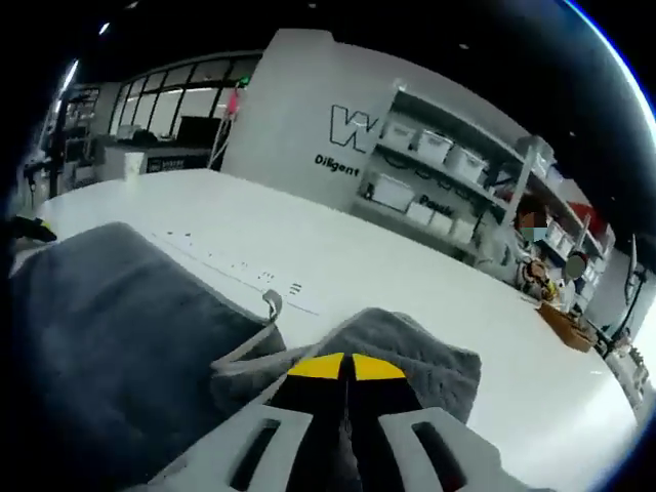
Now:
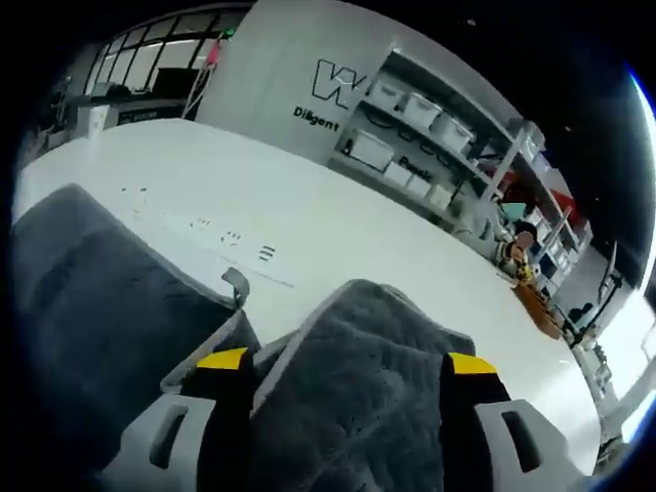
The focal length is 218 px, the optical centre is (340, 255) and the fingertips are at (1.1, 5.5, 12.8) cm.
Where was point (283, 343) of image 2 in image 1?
[304, 351]
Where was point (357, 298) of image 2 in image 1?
[369, 321]
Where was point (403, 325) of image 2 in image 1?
[409, 342]
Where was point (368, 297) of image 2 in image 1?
[379, 321]
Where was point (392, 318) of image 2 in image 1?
[399, 336]
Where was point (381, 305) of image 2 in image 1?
[390, 327]
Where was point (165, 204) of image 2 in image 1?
[208, 247]
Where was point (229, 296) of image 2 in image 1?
[265, 317]
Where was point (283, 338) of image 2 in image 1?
[304, 347]
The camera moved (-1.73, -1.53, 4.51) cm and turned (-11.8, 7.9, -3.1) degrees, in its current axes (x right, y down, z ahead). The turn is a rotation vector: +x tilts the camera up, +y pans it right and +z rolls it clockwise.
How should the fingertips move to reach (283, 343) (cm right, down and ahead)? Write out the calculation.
In image 1: (304, 351)
Lens distortion: small
Corrected for the turn = (304, 351) rotated by (11.8, -7.9, 3.1) degrees = (272, 301)
Parallax in y = 301 − 343 = -42 px
Pixels from centre = 301 − 255 = 46 px
Depth = (focal length × move down − pixels from centre × move ahead) / parallax = (218 × (-1.53) − 46 × 4.51) / (-42) = (-333.54 − 207.46) / (-42) = -541 / (-42) = 12.9 cm
Right of the camera ≈ -3.7 cm
Down from the camera ≈ 5.7 cm
From the fingertips = (right, down, depth) − fingertips = (-3.7, 5.7, 12.9) − (1.1, 5.5, 12.8) = (-4.8, 0.2, 0.1) cm
Would closing now pinch that exact spot? maybe
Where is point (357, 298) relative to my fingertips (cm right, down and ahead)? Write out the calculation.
In image 1: (369, 321)
Lens distortion: too large to triangulate
Estimated depth ≈ 20.3 cm
Right of the camera = (x − centre x) × depth / focal length = (357 − 340) × 20.3 / 218 = 1.6 cm
Down from the camera = (y − centre y) × depth / focal length = (298 − 255) × 20.3 / 218 = 4.0 cm
From the fingertips = (right, down, depth) − fingertips = (1.6, 4.0, 20.3) − (1.1, 5.5, 12.8) = (0.5, -1.5, 7.5) cm
Would closing now pinch that exact spot? no
